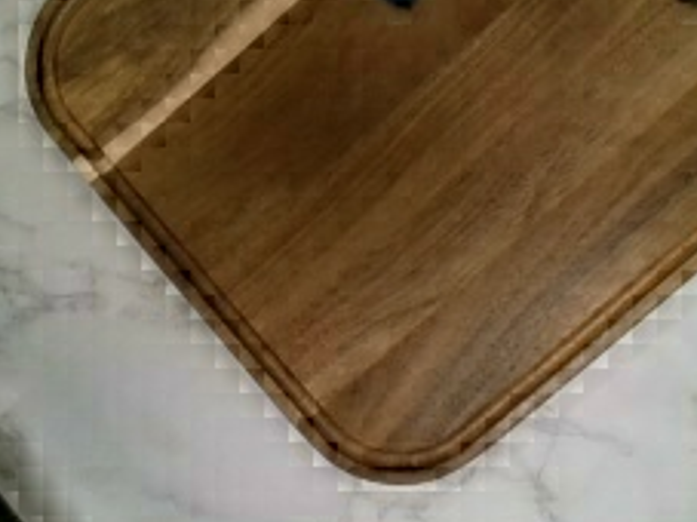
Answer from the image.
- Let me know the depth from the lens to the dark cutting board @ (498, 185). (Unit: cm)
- 44.6 centimeters
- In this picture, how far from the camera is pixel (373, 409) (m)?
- 0.450 meters
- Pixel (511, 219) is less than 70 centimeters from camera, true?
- yes
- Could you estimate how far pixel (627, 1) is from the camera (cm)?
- 44.3 centimeters
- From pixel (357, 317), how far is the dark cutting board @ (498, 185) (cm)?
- 9.2 centimeters
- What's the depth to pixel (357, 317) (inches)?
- 17.8 inches
